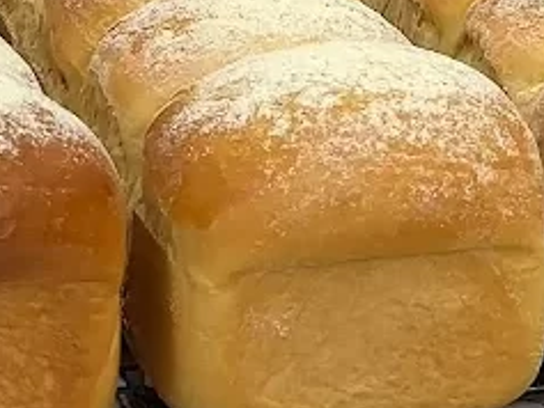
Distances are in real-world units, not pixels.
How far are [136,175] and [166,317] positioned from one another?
0.26 ft

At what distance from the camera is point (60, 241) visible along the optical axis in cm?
76

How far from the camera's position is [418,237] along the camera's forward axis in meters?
0.79

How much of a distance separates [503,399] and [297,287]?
0.33ft

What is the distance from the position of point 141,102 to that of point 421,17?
0.74 ft

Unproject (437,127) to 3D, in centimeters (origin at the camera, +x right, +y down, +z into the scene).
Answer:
(6, -3, 81)

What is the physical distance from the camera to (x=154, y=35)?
2.99ft

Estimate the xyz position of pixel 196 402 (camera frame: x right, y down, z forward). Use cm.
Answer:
(-3, 8, 80)

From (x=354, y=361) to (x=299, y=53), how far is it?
0.13 metres

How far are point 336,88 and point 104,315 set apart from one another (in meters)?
0.13

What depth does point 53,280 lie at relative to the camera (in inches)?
30.0

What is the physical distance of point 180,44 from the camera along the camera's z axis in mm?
894

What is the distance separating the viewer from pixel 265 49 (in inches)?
34.7

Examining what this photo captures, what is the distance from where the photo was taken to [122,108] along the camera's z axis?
90cm

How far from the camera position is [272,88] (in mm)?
813

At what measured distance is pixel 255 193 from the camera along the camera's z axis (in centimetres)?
78

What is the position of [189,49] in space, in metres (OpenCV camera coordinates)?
(-0.04, -0.07, 0.89)

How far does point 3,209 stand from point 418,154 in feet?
0.53
